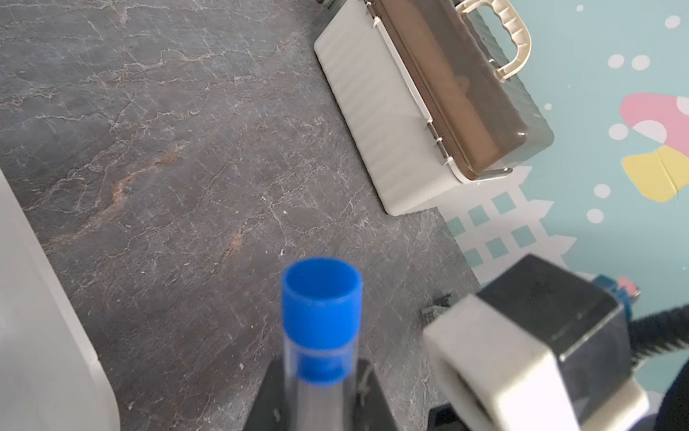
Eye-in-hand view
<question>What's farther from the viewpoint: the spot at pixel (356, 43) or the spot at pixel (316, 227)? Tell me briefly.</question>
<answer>The more distant is the spot at pixel (356, 43).</answer>
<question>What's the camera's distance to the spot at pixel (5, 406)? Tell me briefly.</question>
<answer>About 213 millimeters from the camera.</answer>
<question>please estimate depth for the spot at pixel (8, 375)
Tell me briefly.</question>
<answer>About 218 millimeters.</answer>
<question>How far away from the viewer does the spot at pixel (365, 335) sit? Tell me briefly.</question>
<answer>Estimated at 440 millimeters.</answer>
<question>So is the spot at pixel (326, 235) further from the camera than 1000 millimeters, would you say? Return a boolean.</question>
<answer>False</answer>
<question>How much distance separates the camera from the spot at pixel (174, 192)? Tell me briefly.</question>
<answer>338 millimeters, roughly.</answer>
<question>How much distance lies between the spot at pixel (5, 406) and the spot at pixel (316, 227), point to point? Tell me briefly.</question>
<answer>Looks like 301 millimeters.</answer>
